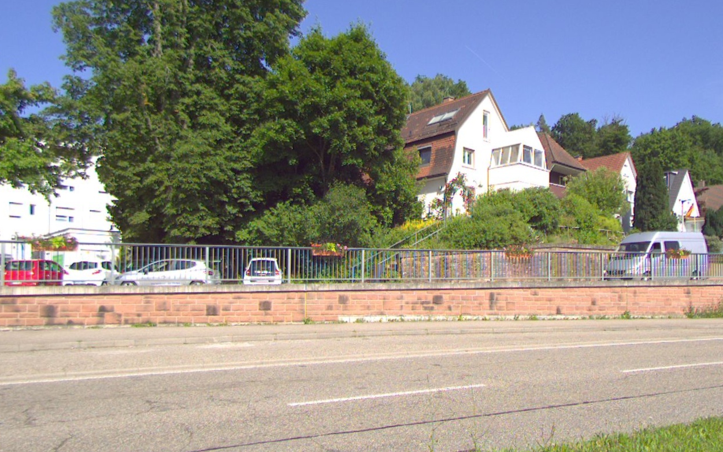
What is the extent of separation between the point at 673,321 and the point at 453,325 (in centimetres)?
778

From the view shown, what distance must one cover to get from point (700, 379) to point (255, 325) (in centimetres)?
942

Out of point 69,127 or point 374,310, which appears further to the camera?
point 69,127

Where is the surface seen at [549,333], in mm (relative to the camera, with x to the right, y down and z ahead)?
(4704, 2588, 13974)

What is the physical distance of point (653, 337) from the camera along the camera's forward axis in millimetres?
13872

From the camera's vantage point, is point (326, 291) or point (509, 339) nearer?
point (509, 339)

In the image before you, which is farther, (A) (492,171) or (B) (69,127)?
(A) (492,171)

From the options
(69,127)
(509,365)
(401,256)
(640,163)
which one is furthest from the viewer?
(640,163)

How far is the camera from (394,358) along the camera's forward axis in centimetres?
1003

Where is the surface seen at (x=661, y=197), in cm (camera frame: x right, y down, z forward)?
(3158, -289, 5952)

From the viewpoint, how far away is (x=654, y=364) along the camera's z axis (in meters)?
9.46

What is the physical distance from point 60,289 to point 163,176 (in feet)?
51.9

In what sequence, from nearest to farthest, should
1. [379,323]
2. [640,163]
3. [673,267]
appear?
1. [379,323]
2. [673,267]
3. [640,163]

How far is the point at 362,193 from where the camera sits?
25549 mm

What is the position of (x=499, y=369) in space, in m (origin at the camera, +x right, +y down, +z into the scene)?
(2.20, 2.19, 8.90)

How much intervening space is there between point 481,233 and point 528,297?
736 cm

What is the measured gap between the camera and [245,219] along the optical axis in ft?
99.6

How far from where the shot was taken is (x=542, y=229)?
93.9 feet

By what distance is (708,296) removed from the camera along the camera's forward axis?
21.7 metres

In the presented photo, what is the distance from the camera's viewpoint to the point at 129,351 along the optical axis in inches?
394

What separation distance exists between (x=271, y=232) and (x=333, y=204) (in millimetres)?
4877

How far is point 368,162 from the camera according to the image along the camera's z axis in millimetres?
30797

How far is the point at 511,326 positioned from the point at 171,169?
2047 cm
